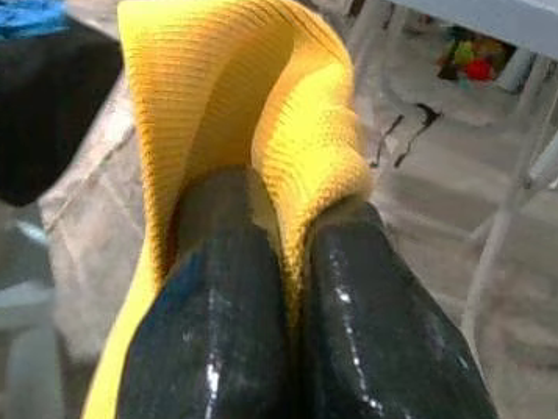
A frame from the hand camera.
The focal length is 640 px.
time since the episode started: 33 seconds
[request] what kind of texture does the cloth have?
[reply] it has a ribbed texture with fine raised lines.
[request] how far past the surface at (293, 175) is the surface at (47, 332), depth-wise
[reply] 684mm.
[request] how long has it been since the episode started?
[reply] it's been 33 seconds since the episode started.
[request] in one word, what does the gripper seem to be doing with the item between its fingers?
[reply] holding
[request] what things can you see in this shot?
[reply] yellow fabric, black gripper fingers, pale metal legs, floor
